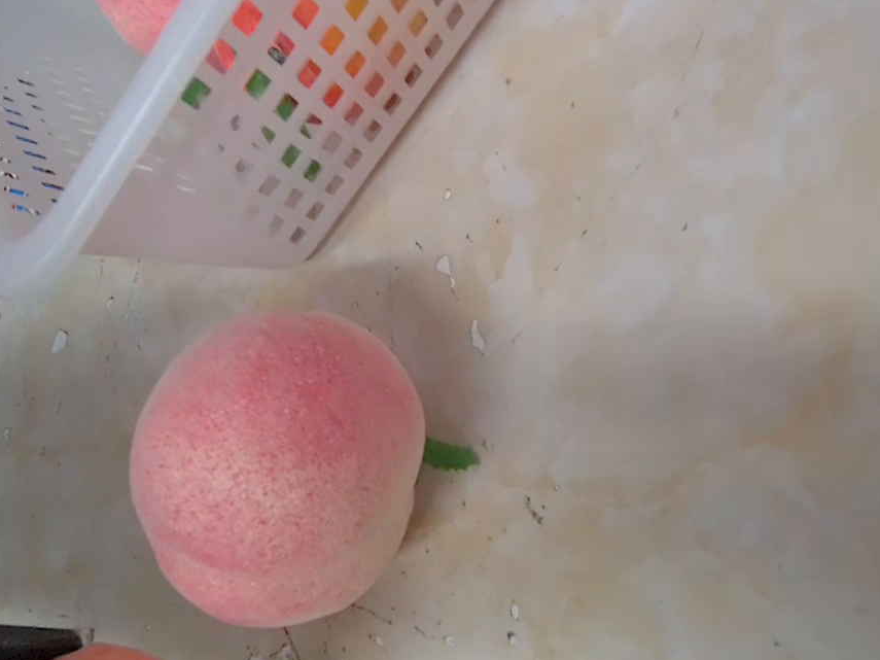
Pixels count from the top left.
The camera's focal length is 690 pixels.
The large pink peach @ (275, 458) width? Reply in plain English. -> Probably around 7.3 centimeters.
